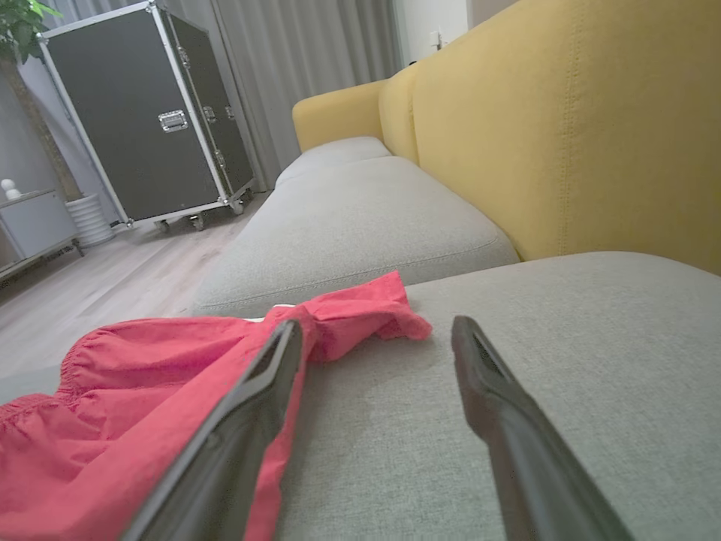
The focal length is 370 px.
From the camera, how far is the spot at (141, 219)?
=> 100.9 inches
Can you measure the spot at (469, 299) to the spot at (141, 219)?
=> 108.1 inches
The spot at (469, 299) vs the spot at (720, 513): is the first one farther from the camera? True or false?
=> true
Along the optical axis, what's the offset from the spot at (385, 401) to the spot at (140, 381)?
=> 1.9 inches
Ranking the spot at (54, 87) and the spot at (52, 438) by distance from the camera, which comes out farther?
=> the spot at (54, 87)
Between the spot at (52, 438) and the spot at (385, 401), how far is it?
=> 8.6 inches
